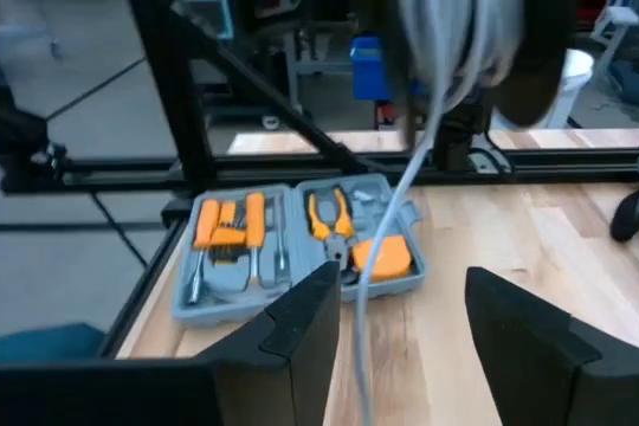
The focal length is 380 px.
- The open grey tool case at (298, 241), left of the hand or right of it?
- left
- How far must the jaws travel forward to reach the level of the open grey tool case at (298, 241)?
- 29.0 centimetres
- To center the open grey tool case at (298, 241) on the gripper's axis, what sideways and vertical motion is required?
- left by 8.9 centimetres, then down by 12.1 centimetres
